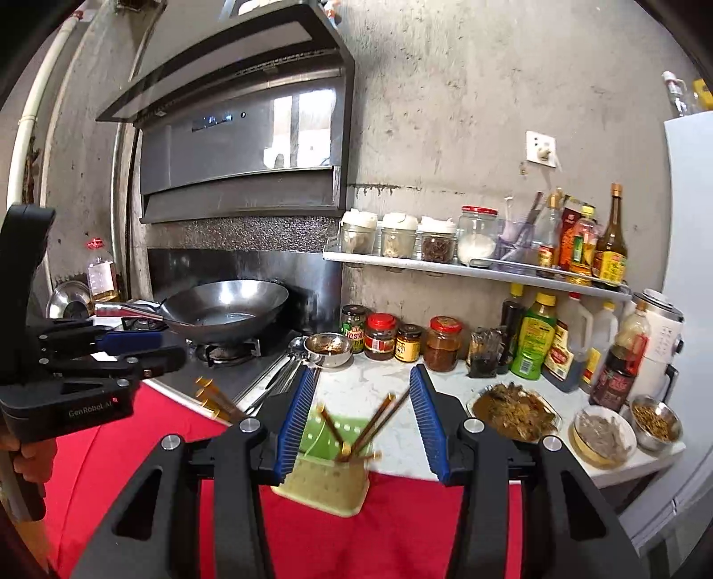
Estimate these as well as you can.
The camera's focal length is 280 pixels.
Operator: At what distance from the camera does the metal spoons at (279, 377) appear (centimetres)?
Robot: 62.5 cm
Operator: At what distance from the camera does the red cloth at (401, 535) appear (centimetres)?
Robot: 27.2 cm
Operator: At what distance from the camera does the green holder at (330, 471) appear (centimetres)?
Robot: 27.1 cm
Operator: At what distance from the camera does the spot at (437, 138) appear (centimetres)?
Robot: 58.8 cm
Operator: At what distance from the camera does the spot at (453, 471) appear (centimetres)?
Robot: 6.3 cm
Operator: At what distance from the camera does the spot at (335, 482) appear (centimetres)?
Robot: 27.8 cm
